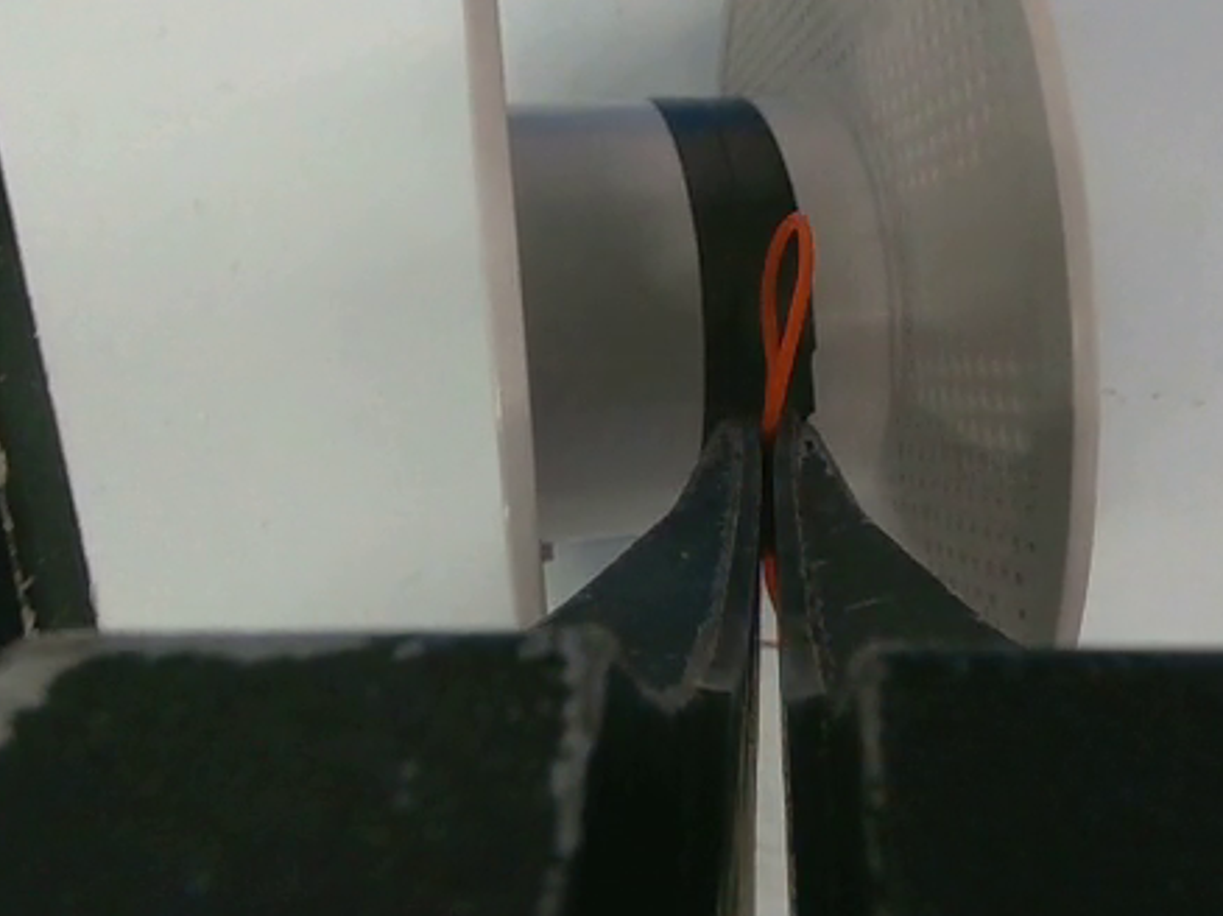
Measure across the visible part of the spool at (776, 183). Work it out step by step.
True size ≈ 6.6 cm
Endpoints: (479, 202), (1078, 164)
Apparent size = sqrt((1078 - 479)^2 + (202 - 164)^2) = 600 px
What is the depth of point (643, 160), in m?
0.180
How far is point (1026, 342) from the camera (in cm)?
13.5
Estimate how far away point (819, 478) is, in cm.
11.7
